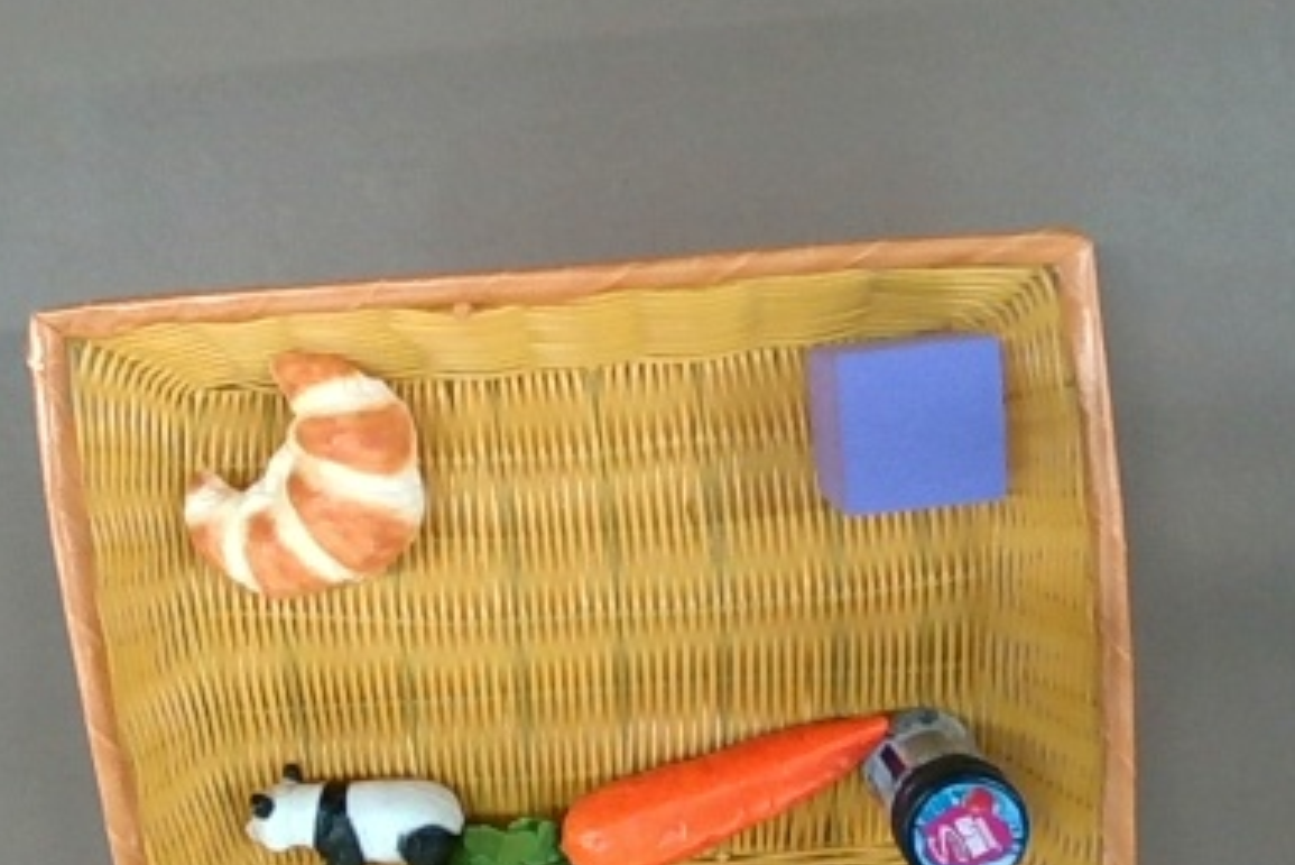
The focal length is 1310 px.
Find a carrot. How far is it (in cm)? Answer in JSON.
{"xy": [647, 822], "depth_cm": 53.3}
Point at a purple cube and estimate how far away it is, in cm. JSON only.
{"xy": [906, 419], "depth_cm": 47.6}
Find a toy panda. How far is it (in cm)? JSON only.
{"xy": [354, 822], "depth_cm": 53.7}
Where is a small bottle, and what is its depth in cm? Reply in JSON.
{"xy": [960, 822], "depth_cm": 47.6}
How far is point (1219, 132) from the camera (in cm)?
52.9
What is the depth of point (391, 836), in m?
0.54
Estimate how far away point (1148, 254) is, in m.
0.54
